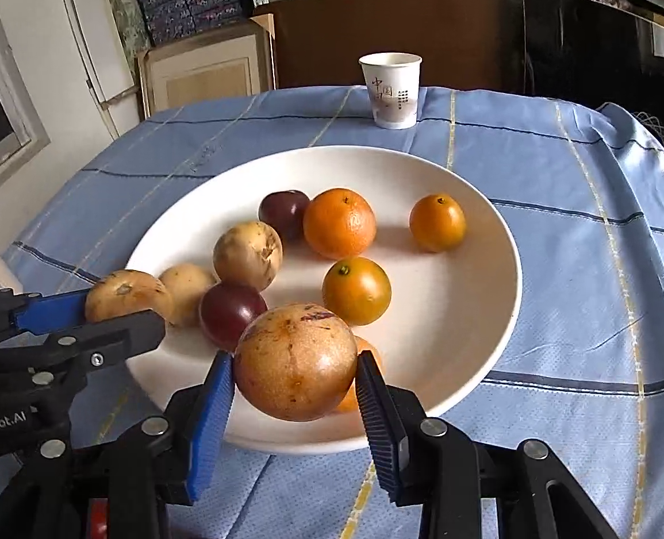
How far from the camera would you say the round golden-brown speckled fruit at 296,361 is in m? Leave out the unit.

0.107

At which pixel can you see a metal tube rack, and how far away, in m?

Not visible

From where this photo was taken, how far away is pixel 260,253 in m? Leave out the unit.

0.208

